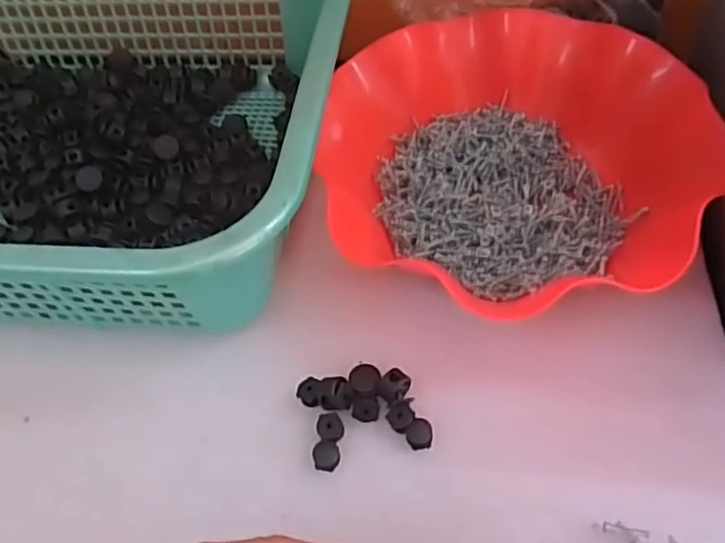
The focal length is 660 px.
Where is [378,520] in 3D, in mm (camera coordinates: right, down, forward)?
(8, 118, 316)

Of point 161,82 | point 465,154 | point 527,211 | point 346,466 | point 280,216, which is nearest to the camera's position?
point 280,216

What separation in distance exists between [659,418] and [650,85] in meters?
0.195

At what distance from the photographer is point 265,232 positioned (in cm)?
28.7

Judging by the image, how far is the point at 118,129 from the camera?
445mm

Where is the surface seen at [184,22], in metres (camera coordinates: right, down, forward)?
(-0.133, -0.186, 0.497)

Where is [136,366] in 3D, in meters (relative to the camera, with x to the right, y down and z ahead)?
(-0.124, 0.052, 0.366)

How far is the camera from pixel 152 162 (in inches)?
17.31

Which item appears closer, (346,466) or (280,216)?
(280,216)

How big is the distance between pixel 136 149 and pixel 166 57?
103mm

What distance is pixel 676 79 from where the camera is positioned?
38.0 cm

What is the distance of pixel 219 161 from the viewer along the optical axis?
1.430ft

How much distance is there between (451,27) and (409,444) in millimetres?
269

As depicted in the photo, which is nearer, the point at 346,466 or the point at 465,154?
the point at 346,466

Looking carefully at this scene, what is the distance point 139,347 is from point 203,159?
0.135 meters

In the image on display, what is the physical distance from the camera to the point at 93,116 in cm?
45.4

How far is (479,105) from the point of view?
44.6cm

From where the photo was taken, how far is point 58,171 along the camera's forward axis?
0.437 meters

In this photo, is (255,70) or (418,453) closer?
(418,453)

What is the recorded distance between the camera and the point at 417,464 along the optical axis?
325 mm

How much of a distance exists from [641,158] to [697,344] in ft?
0.376

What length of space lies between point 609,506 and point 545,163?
21.0 cm

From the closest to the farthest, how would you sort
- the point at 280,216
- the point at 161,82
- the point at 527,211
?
the point at 280,216 → the point at 527,211 → the point at 161,82
